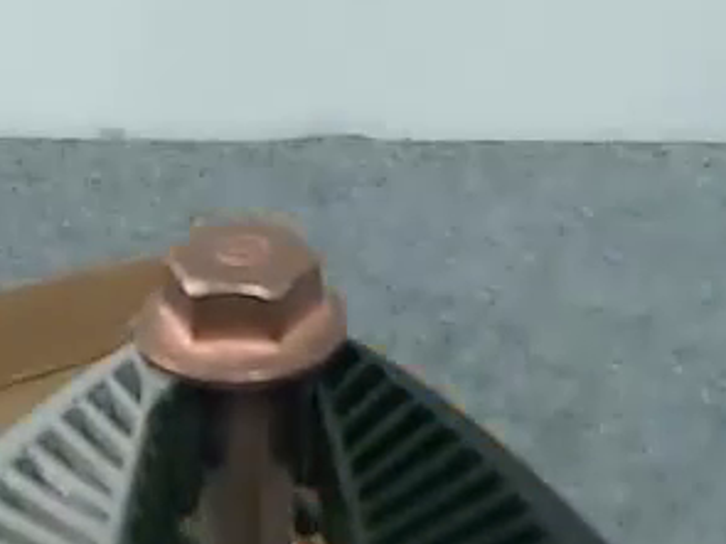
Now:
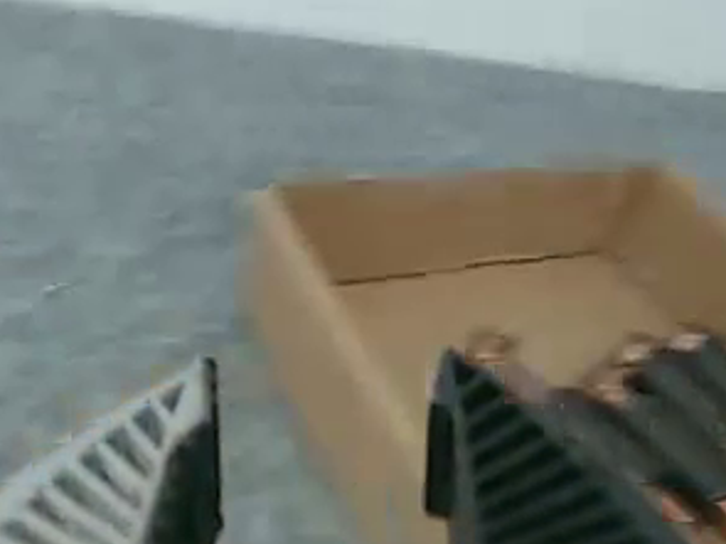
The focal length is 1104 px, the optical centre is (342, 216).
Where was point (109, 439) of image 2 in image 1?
on the gripper
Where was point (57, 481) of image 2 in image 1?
on the gripper
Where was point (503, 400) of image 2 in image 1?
on the gripper
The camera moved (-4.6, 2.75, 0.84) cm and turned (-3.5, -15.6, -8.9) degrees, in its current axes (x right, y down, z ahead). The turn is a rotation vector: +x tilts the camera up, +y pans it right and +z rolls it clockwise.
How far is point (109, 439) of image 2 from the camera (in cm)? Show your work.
In image 1: it moves with the camera, so can't triangulate
Estimated depth ≈ 10.8 cm
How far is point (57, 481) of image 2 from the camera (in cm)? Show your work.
In image 1: it moves with the camera, so can't triangulate
Estimated depth ≈ 10.1 cm
